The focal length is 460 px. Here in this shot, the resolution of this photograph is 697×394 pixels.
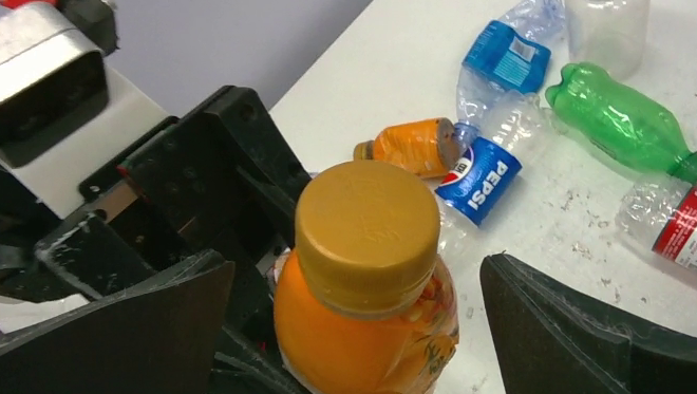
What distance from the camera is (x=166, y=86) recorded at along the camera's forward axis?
0.629m

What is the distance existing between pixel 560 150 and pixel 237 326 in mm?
392

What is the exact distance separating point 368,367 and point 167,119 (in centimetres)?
13.1

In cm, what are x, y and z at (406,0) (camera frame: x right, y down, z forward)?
(8.4, -28.6, 66.6)

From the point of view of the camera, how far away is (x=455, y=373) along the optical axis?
0.438 m

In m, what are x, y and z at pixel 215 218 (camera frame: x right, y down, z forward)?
(-0.059, 0.009, 0.206)

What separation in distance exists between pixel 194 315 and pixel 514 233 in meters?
0.404

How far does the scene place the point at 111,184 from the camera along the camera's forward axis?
183mm

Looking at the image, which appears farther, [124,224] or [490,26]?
[490,26]

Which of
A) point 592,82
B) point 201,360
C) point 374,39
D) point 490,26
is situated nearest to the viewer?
point 201,360

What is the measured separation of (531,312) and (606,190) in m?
0.398

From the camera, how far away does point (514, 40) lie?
20.27 inches

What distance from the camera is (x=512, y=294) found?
11.7 centimetres

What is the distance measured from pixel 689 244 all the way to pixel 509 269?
1.031ft

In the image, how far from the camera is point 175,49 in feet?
1.994

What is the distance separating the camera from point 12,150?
0.498 feet

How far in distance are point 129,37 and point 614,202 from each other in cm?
57.7

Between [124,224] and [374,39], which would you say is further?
[374,39]

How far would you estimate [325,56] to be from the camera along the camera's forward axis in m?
0.694

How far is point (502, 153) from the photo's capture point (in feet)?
1.466

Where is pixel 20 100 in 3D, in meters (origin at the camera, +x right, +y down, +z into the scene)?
(-0.098, -0.029, 0.139)

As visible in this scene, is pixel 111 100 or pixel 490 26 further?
pixel 490 26

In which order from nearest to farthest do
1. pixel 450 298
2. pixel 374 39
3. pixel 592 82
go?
pixel 450 298 → pixel 592 82 → pixel 374 39
